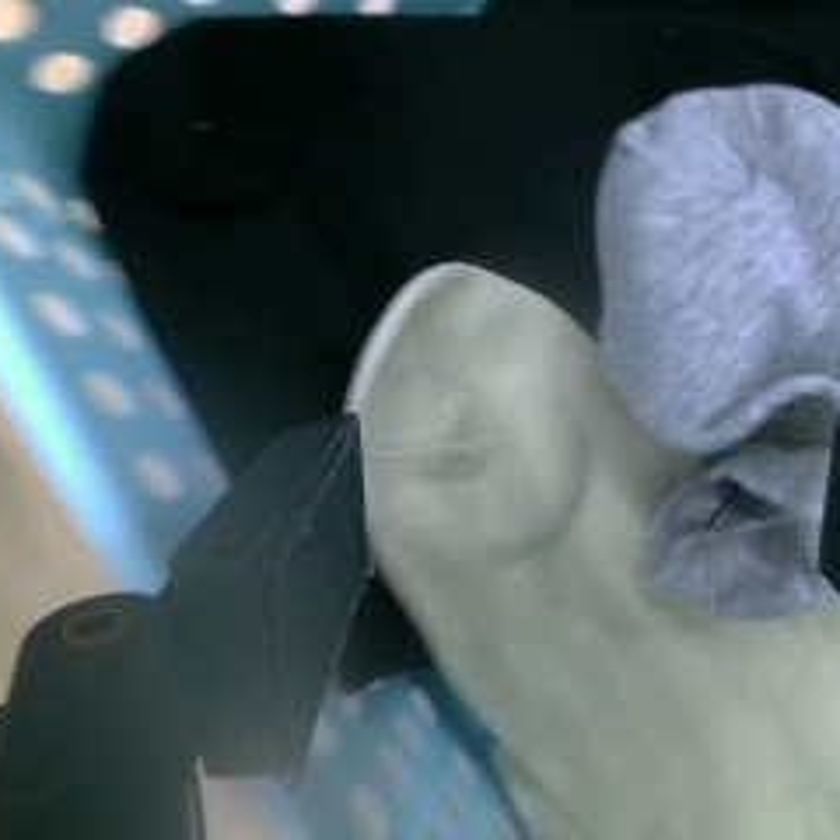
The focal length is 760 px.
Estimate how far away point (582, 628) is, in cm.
17.3
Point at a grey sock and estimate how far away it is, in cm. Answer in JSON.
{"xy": [757, 208], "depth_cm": 14.5}
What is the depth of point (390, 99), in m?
0.179
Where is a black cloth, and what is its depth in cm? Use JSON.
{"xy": [330, 152], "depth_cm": 17.9}
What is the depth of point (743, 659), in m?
0.173
